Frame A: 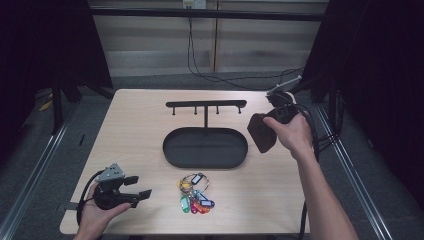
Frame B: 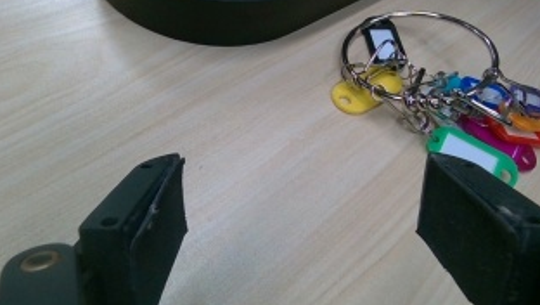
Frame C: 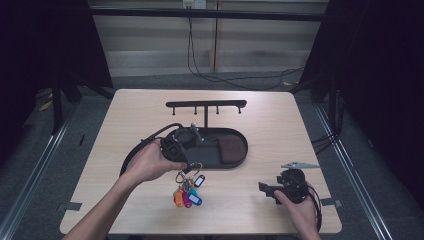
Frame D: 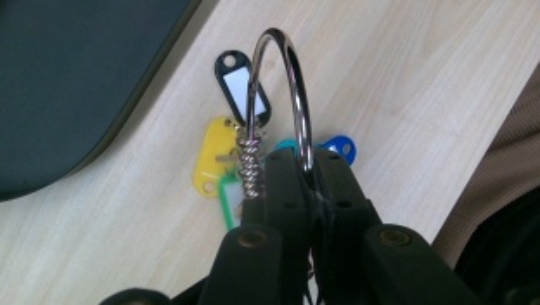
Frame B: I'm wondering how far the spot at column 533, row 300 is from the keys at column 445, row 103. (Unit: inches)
5.8 inches or so.
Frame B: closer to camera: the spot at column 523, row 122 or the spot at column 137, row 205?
The spot at column 137, row 205 is closer to the camera.
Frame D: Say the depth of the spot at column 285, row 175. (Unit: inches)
I'd say 3.9 inches.
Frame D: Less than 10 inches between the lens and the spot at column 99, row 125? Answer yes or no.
Yes.
